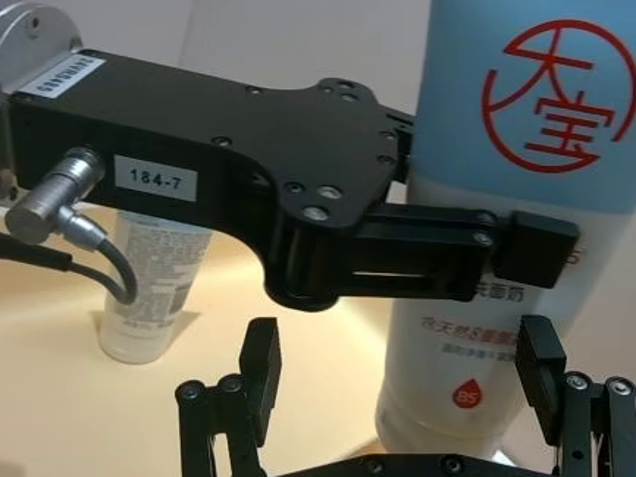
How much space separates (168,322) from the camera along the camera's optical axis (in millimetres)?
410

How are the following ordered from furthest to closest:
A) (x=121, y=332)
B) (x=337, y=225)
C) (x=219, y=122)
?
(x=121, y=332) → (x=219, y=122) → (x=337, y=225)

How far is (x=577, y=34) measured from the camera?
0.405ft

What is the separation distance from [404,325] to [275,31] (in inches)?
20.06

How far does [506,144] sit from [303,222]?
0.056 metres

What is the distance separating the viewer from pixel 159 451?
0.374 metres

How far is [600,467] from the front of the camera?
0.423ft

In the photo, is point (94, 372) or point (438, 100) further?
point (94, 372)

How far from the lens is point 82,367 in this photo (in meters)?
0.404

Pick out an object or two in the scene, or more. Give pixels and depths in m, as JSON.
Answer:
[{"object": "tube", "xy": [561, 94], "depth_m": 0.131}]

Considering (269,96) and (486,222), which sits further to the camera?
(269,96)

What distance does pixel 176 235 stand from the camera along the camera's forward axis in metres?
0.374

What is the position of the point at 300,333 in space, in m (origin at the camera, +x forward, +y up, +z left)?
(0.505, -0.082, 0.014)

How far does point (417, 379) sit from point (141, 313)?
25.3cm

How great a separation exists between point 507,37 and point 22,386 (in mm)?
367

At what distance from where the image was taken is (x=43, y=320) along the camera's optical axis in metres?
0.425

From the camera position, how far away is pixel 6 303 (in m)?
0.417

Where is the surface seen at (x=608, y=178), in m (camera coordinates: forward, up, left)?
(0.140, 0.015, -0.074)
